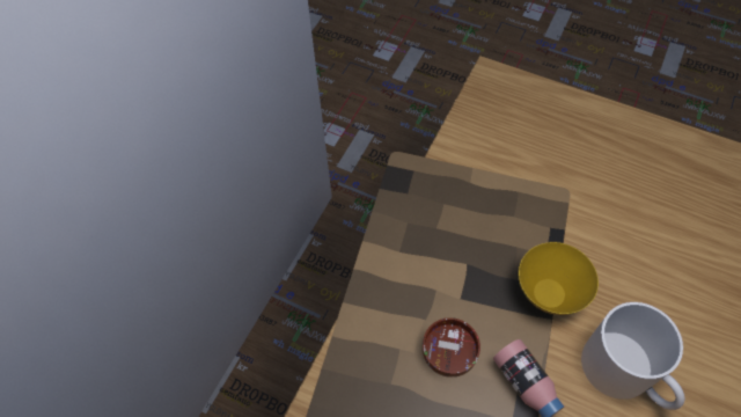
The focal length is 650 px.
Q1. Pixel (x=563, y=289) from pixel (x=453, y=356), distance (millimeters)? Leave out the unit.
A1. 186

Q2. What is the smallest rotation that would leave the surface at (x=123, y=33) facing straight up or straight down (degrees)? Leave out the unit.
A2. 90

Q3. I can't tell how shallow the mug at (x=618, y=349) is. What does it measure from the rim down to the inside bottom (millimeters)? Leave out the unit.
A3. 94

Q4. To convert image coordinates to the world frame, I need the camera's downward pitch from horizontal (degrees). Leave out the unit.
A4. 59

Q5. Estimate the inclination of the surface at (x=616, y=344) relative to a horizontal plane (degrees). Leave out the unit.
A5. 0

